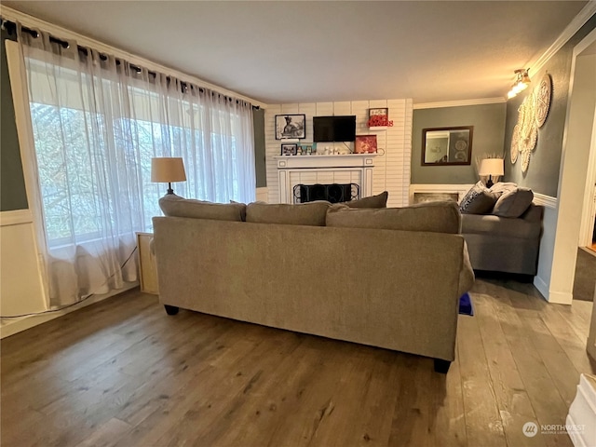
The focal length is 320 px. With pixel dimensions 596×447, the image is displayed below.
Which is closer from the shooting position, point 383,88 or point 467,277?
point 467,277

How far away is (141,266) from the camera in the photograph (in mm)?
3195

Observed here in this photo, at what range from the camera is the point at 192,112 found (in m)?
3.95

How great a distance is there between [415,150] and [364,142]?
1.19m

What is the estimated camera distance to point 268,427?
144 cm

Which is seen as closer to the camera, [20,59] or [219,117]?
[20,59]

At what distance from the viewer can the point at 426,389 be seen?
66.6 inches

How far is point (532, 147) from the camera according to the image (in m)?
3.70

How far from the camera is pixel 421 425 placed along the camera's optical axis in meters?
1.45

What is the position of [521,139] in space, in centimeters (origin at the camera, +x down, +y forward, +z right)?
(-112, 427, 296)

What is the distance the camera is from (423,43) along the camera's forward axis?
9.82 feet

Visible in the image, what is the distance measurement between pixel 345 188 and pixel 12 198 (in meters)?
4.51

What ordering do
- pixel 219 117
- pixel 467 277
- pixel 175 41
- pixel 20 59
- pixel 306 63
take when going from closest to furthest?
1. pixel 467 277
2. pixel 20 59
3. pixel 175 41
4. pixel 306 63
5. pixel 219 117

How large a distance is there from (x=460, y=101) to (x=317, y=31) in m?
4.07

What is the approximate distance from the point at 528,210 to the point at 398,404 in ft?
8.78

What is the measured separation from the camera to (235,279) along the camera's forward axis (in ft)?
7.61

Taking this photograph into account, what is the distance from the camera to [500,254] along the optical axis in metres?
3.32

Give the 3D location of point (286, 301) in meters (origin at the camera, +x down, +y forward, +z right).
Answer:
(0.53, 2.19, -0.08)

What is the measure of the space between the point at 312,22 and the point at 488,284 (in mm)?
2939

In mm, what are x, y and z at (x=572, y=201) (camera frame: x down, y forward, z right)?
(-184, 2695, 2300)

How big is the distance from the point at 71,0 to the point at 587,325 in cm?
432

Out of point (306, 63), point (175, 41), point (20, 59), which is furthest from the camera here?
point (306, 63)

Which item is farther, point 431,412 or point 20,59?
point 20,59
